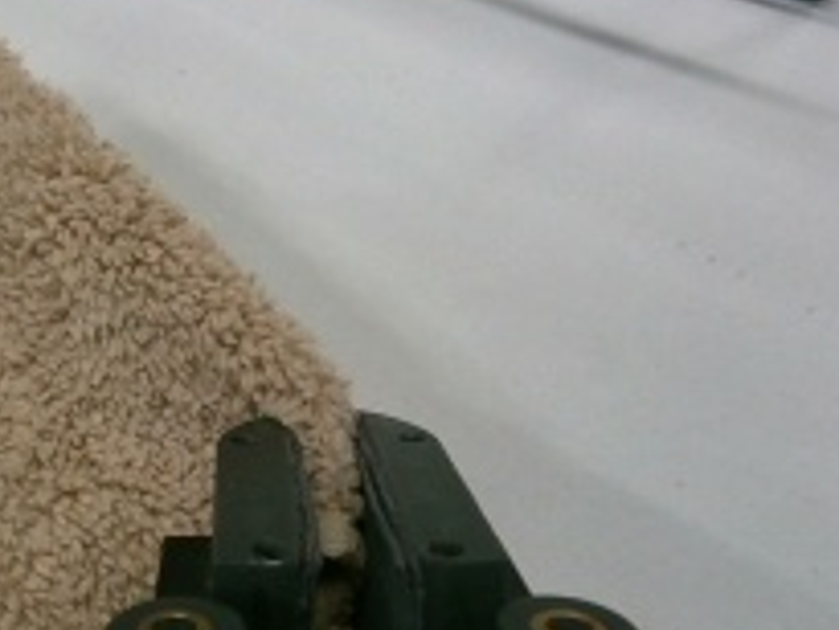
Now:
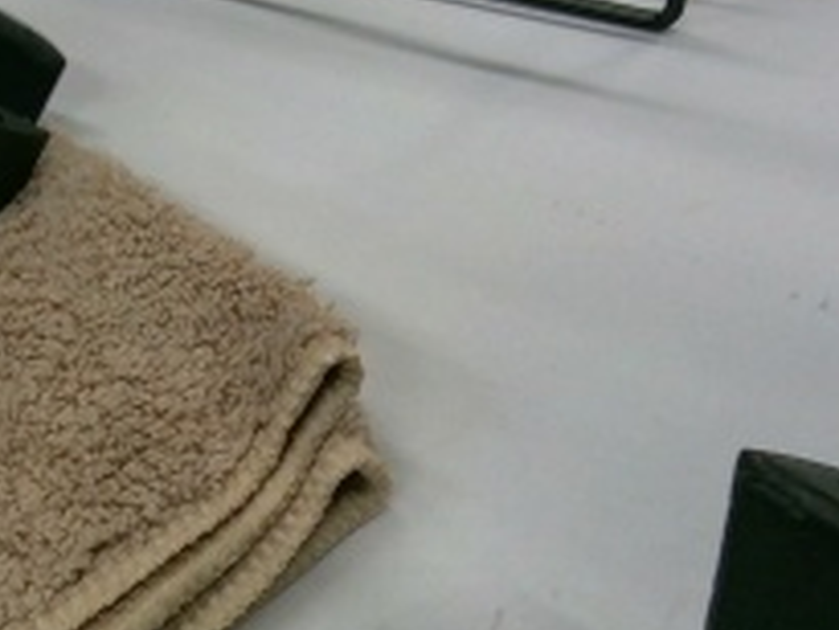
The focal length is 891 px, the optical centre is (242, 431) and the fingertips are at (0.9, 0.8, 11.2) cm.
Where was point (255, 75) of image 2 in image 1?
[294, 24]
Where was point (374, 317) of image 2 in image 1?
[445, 389]
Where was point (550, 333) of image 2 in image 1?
[677, 432]
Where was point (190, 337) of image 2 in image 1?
[197, 431]
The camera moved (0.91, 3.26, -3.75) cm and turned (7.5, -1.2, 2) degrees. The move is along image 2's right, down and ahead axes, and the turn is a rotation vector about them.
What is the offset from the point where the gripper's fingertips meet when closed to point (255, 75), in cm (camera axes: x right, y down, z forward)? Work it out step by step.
Same point in image 1: (294, 24)
Lens distortion: small
Without the rotation = (294, 24) rotated by (-7.5, 1.2, -2) degrees = (298, 156)
Parallax in y = 156 - 75 = 81 px
Pixels from centre = 156 - 431 = -275 px
Depth = (focal length · move down - pixels from centre · move ahead) / parallax = (891 · 3.26 - (-275) · (-3.75)) / 81 = (2904.66 - 1031.25) / 81 = 1873.41 / 81 = 23.1 cm
Right of the camera = (x - centre x) · depth / focal length = (255 - 242) · 23.1 / 891 = 0.3 cm
Down from the camera = (y - centre y) · depth / focal length = (75 - 431) · 23.1 / 891 = -9.2 cm
Offset = (right, down, depth) - fingertips = (0.3, -9.2, 23.1) - (0.9, 0.8, 11.2) = (-0.6, -10.0, 11.9) cm
Between the fingers? no
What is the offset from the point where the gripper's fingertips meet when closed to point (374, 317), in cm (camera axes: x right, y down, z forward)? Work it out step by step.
Same point in image 1: (445, 389)
Lens distortion: small
Without the rotation = (445, 389) rotated by (-7.5, 1.2, -2) degrees = (466, 498)
Parallax in y = 498 - 317 = 181 px
Pixels from centre = 498 - 431 = 67 px
Depth = (focal length · move down - pixels from centre · move ahead) / parallax = (891 · 3.26 - 67 · (-3.75)) / 181 = (2904.66 - (-251.25)) / 181 = 3155.91 / 181 = 17.4 cm
Right of the camera = (x - centre x) · depth / focal length = (374 - 242) · 17.4 / 891 = 2.6 cm
Down from the camera = (y - centre y) · depth / focal length = (317 - 431) · 17.4 / 891 = -2.2 cm
Offset = (right, down, depth) - fingertips = (2.6, -2.2, 17.4) - (0.9, 0.8, 11.2) = (1.7, -3.0, 6.2) cm
Between the fingers? no
